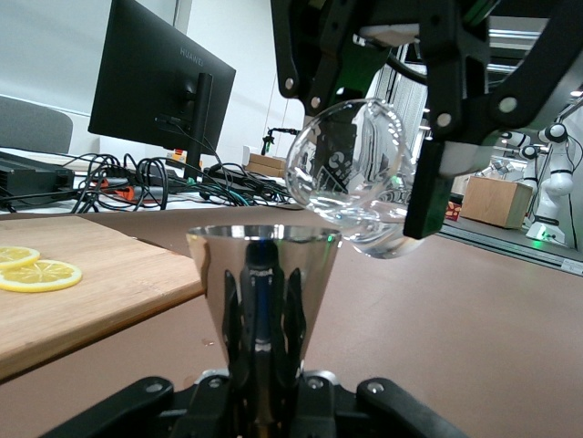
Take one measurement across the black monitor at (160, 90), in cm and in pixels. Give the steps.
Physical span ≈ 31.7 cm
Edge pixels: (147, 142), (176, 29)
Span in the image = √((176 − 147)² + (142 − 29)²) = 117 px
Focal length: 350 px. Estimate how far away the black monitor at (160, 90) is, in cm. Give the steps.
Depth = focal length × physical span / span in the image = 350 × 31.7 / 117 = 94.8 cm
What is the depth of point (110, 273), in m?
0.32
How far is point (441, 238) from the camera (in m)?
1.22
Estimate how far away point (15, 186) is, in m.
0.50
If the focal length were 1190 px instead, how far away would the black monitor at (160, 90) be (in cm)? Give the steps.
Depth = focal length × physical span / span in the image = 1190 × 31.7 / 117 = 322.4 cm
